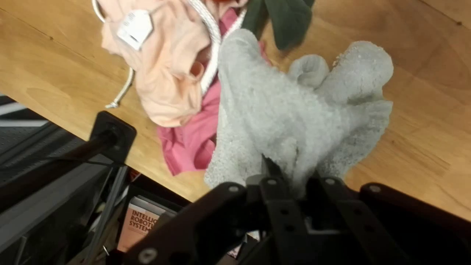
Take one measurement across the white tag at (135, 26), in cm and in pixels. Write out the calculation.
True size ≈ 3.8 cm
Edge pixels: (124, 19), (148, 35)
Size in the image = √((148 - 124)² + (35 - 19)²) = 29 px
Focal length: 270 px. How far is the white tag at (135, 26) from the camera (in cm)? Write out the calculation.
Distance from the camera = focal length × true size / size in the image = 270 × 3.8 / 29 = 35.4 cm
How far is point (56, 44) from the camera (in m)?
0.455
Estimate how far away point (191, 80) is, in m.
0.372
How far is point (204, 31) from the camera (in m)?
0.348
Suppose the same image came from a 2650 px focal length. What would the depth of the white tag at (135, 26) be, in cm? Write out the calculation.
Distance from the camera = focal length × true size / size in the image = 2650 × 3.8 / 29 = 347.2 cm
